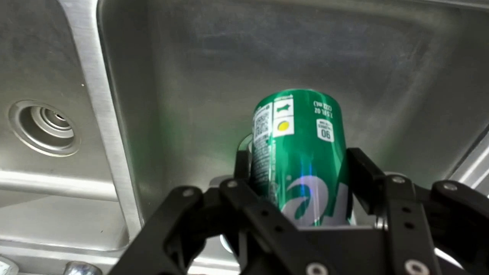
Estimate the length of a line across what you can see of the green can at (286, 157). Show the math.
Actual size ≈ 5.0 cm
Edges: (251, 159), (345, 156)
Size in the image = sqrt((345 - 251)^2 + (159 - 156)^2) = 94 px
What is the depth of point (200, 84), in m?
0.385
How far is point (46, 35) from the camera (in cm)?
36.0
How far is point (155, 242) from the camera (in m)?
0.089
